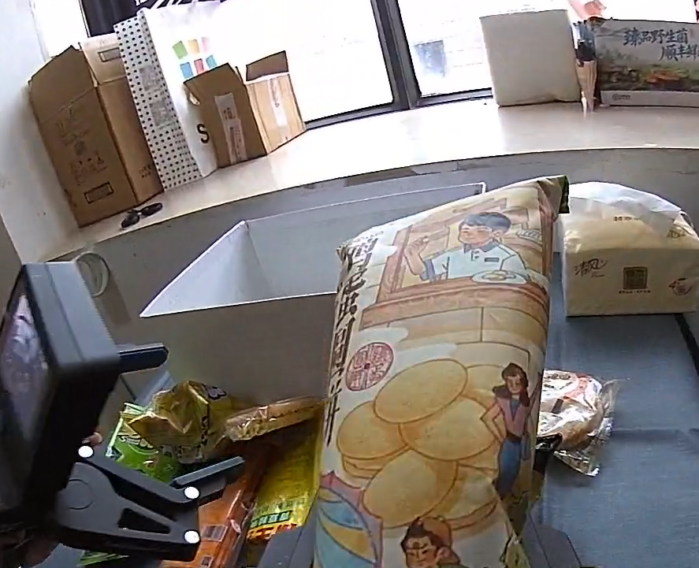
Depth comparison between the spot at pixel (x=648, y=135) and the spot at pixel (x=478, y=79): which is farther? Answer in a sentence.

Between the spot at pixel (x=648, y=135) and the spot at pixel (x=478, y=79), the more distant from the lens is the spot at pixel (x=478, y=79).

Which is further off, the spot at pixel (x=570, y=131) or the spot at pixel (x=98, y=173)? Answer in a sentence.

For the spot at pixel (x=570, y=131) versus the spot at pixel (x=98, y=173), the deeper object is the spot at pixel (x=98, y=173).

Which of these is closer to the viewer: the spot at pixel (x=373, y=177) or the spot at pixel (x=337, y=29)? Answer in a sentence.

Depth-wise, of the spot at pixel (x=373, y=177) and the spot at pixel (x=337, y=29), the nearer is the spot at pixel (x=373, y=177).

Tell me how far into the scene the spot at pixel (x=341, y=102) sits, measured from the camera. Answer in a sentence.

In this image, the depth of the spot at pixel (x=341, y=102) is roughly 1.141 m.

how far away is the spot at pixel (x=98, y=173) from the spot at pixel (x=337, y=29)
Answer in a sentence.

From the spot at pixel (x=337, y=29) to the spot at pixel (x=98, y=173) it is 0.628 m.

